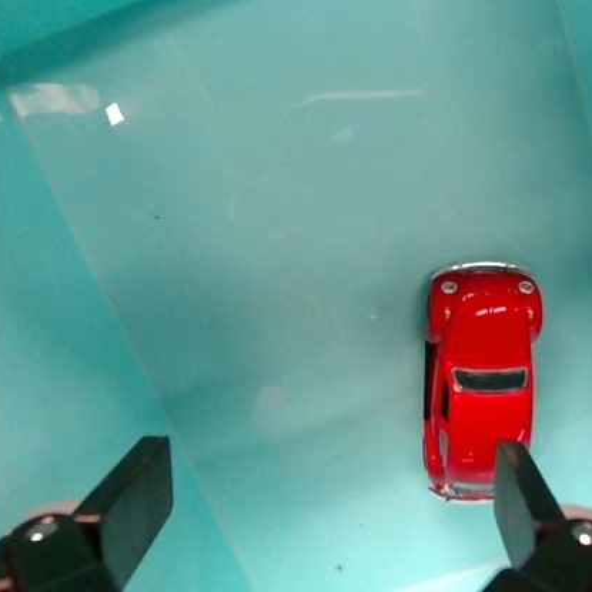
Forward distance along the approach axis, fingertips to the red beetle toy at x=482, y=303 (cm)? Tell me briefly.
Around 6.1 cm forward.
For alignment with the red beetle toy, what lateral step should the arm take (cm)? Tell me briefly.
About 5.5 cm right.
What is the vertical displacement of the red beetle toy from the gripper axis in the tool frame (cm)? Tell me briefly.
About 3.2 cm up.
